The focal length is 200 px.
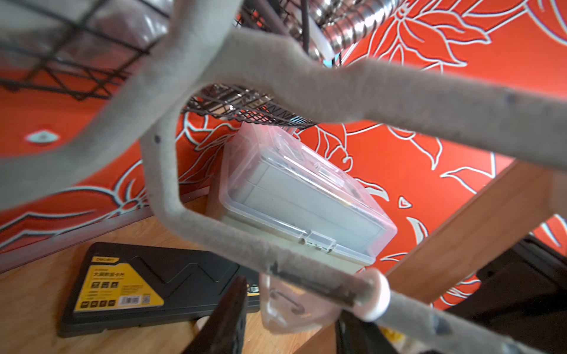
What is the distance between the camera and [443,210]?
589 millimetres

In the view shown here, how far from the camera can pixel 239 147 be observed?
37.7 centimetres

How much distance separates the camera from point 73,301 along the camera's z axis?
0.654 ft

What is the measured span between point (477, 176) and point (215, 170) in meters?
0.707

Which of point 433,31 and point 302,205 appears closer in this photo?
point 302,205

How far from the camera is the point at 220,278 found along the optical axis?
31.1cm

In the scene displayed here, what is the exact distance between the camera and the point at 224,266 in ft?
1.085

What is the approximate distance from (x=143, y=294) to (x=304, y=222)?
25.4 centimetres

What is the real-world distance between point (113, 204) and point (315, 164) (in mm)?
353

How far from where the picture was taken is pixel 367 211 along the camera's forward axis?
431 mm

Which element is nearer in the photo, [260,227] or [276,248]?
[276,248]

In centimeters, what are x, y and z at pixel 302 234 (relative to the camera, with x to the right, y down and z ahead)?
(2.9, 11.1, 37.6)

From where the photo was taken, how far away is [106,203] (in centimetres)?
29.0

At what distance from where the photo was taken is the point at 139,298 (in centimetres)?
23.1

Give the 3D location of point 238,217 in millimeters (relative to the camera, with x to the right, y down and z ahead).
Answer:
(-78, 71, 323)

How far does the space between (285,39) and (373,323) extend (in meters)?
0.089

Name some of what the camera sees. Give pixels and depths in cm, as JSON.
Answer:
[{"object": "yellow label", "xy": [118, 284], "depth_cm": 22.8}, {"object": "black flat case", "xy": [184, 272], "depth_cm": 28.4}]

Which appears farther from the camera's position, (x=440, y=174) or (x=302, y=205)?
(x=440, y=174)
